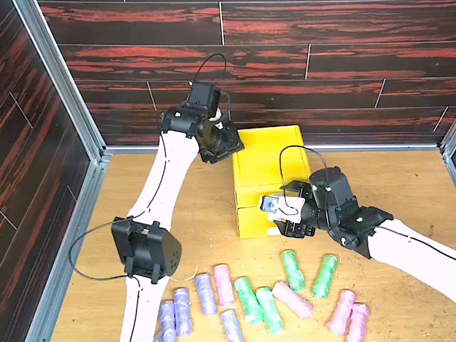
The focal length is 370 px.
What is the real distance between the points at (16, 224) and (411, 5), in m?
1.07
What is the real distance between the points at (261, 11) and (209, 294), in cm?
70.0
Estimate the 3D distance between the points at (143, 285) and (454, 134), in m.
1.06
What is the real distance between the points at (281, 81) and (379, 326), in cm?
69.1
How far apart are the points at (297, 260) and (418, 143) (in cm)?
67.3
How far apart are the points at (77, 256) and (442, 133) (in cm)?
119.6
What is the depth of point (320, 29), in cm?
92.3
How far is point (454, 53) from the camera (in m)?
0.98
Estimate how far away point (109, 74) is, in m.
1.03
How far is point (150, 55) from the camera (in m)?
0.99
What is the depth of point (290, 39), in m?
0.94
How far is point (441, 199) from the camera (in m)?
1.12
